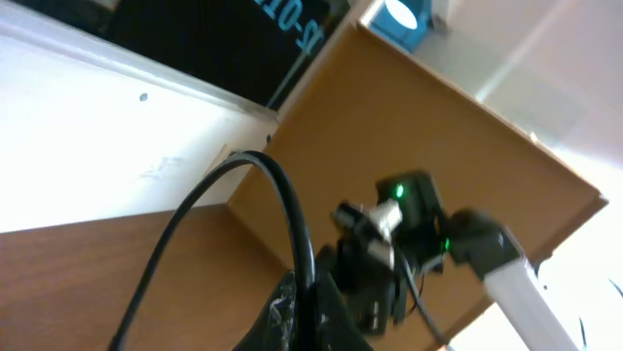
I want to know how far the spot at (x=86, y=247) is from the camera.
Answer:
The spot at (x=86, y=247) lies at roughly 65.8 cm from the camera.
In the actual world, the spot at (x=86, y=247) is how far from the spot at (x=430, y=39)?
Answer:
Taking depth into account, the spot at (x=86, y=247) and the spot at (x=430, y=39) are 213.8 cm apart.
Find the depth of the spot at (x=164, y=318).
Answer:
The distance between the lens and the spot at (x=164, y=318) is 64.3 cm.
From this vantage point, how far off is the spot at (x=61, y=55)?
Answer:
The scene depth at the spot at (x=61, y=55) is 45.6 cm.
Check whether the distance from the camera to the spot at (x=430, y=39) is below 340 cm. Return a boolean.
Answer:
True
